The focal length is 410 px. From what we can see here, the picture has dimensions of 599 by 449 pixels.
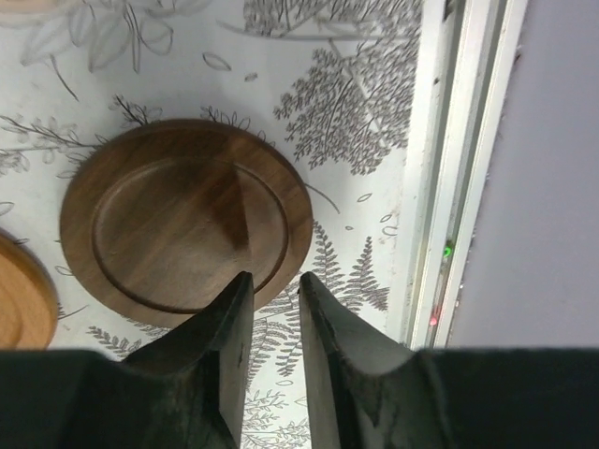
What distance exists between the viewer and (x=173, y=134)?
0.402 ft

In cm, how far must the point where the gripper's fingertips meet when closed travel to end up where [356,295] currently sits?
5.8

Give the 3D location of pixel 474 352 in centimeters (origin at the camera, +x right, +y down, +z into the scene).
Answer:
(1.5, 1.1, 3.4)

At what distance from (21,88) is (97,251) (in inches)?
2.24

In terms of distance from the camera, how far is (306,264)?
0.175m

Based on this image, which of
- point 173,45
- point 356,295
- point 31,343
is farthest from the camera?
point 356,295

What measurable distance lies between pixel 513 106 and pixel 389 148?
90 millimetres

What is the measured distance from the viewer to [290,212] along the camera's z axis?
0.149 meters

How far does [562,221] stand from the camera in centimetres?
18.3

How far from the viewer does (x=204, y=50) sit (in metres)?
0.118

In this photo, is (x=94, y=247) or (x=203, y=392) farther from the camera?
(x=94, y=247)

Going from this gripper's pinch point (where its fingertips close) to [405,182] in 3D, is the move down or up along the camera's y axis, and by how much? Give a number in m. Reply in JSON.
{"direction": "up", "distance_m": 0.037}

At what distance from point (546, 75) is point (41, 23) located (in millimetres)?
190

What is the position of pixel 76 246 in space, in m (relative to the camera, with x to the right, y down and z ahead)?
(-0.078, 0.008, 0.136)

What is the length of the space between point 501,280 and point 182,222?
0.182m

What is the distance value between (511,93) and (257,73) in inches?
5.46

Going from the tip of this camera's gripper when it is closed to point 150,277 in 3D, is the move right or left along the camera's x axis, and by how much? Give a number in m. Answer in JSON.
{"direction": "left", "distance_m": 0.048}

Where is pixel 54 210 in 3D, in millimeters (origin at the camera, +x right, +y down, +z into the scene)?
(-84, -5, 133)

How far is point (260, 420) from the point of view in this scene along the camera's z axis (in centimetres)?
23.7

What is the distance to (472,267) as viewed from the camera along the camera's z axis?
25.6cm

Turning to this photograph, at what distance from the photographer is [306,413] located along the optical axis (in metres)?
0.244

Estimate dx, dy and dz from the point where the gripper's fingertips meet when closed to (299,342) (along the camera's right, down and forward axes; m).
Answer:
(0.008, 0.040, 0.055)

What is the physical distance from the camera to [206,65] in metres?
0.120

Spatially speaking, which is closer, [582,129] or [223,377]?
[223,377]

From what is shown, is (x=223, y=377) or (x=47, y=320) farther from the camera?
(x=47, y=320)

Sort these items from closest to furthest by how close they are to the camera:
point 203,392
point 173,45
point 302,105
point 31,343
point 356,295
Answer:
point 203,392 < point 173,45 < point 302,105 < point 31,343 < point 356,295

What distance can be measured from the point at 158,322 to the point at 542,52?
0.199m
